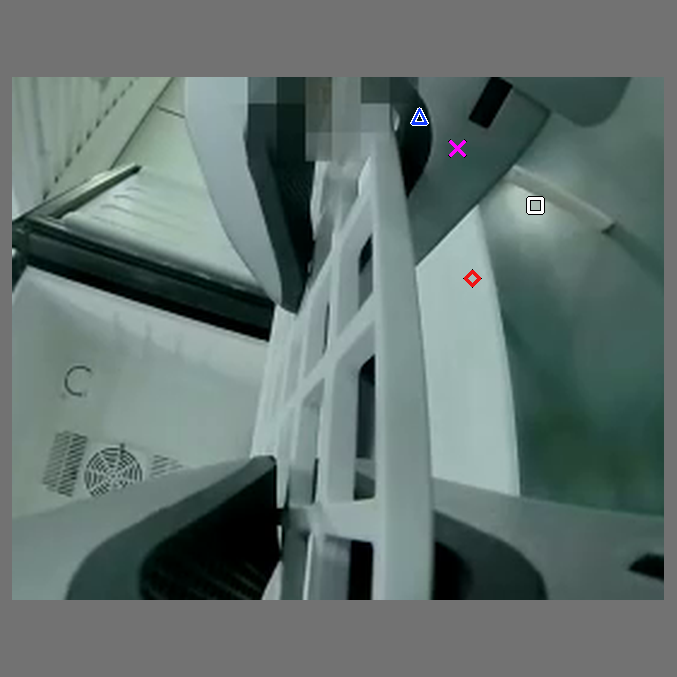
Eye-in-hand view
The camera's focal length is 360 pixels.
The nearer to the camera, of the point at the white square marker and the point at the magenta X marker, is the point at the magenta X marker.
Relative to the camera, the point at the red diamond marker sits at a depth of 39.3 cm.
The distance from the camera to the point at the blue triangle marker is 8.6 cm.
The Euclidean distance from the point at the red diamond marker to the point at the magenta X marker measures 32.8 cm.
